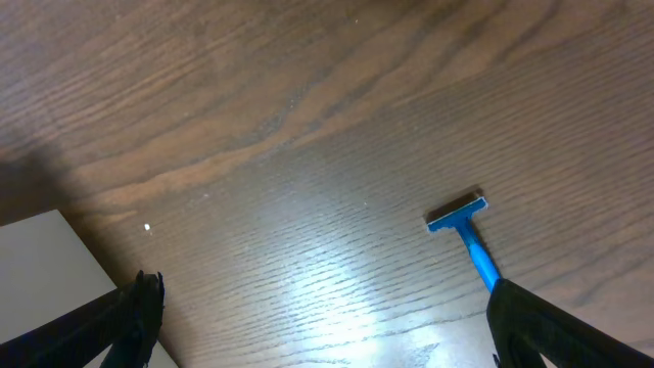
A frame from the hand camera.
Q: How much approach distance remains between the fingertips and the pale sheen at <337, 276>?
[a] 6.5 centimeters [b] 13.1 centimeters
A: b
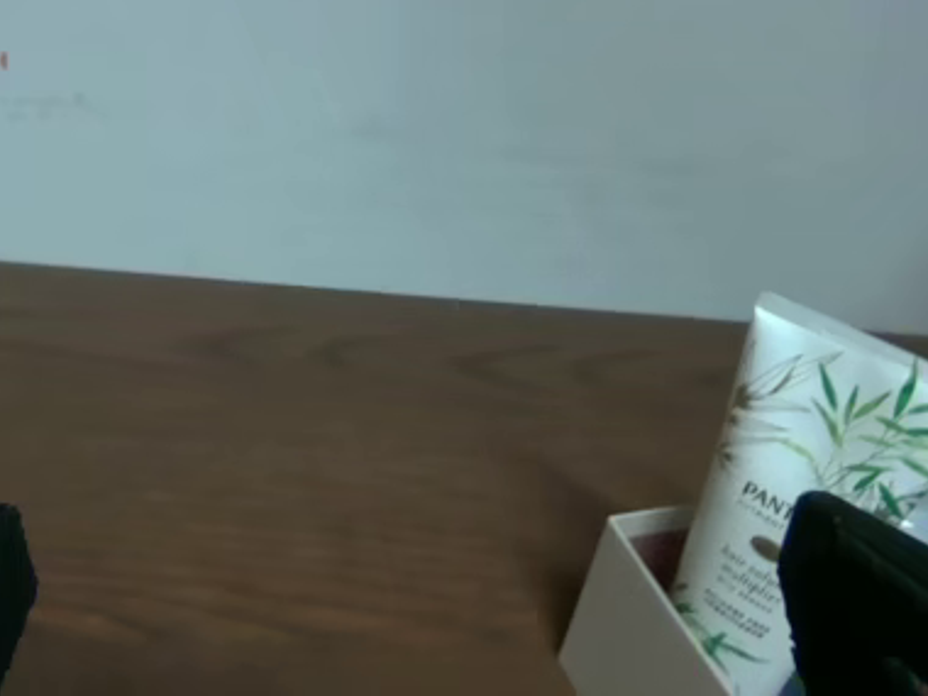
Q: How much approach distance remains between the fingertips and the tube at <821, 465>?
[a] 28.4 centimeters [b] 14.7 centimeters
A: b
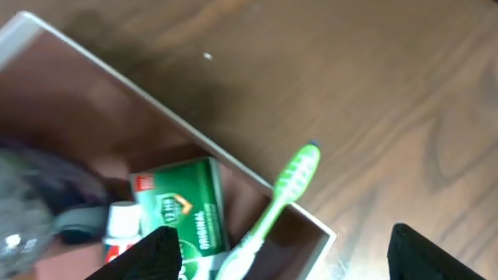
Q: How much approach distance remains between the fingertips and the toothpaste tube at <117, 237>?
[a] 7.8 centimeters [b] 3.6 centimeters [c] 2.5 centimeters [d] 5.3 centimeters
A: a
